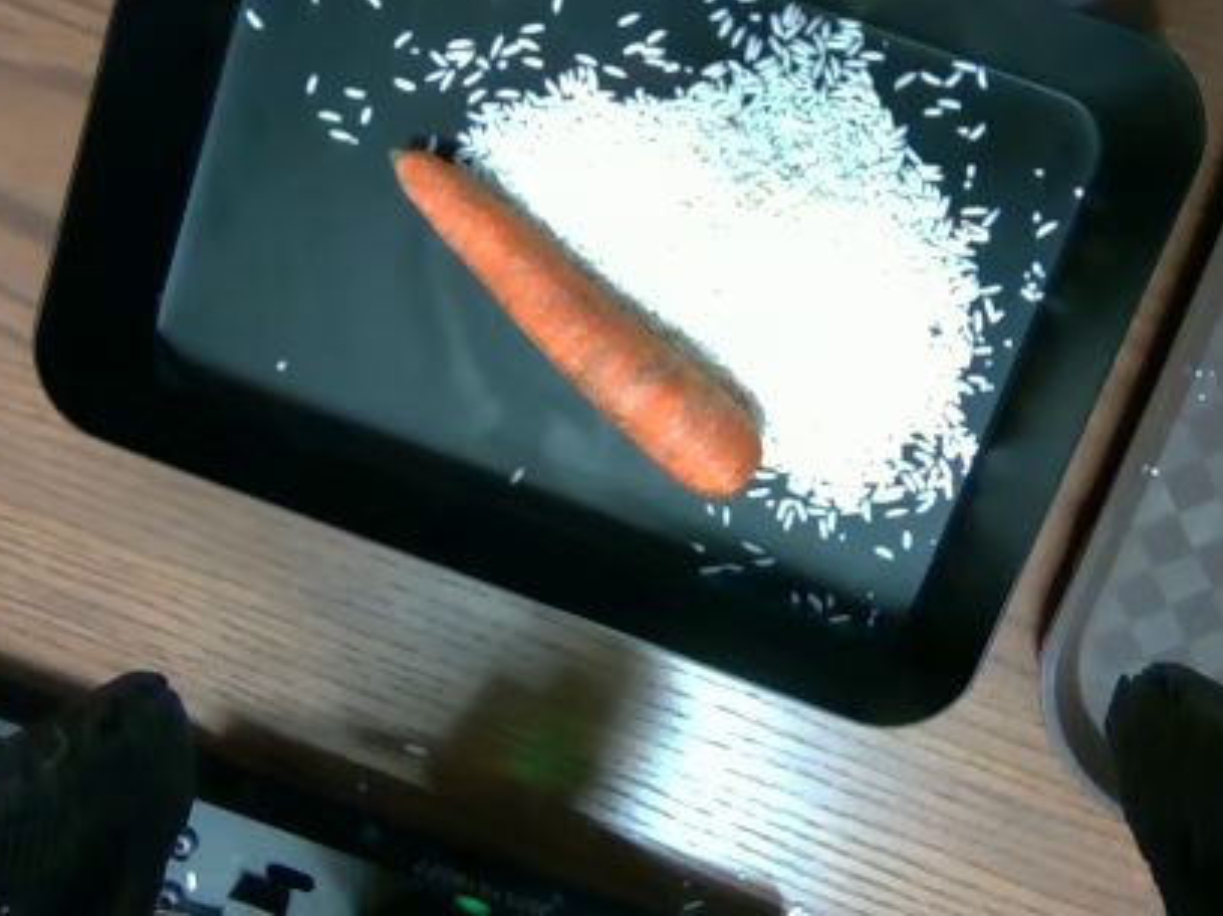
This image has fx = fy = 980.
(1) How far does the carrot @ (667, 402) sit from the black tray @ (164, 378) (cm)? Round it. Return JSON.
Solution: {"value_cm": 16}
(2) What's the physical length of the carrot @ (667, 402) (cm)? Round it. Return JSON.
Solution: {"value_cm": 14}
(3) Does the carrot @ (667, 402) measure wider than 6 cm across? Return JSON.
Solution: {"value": false}
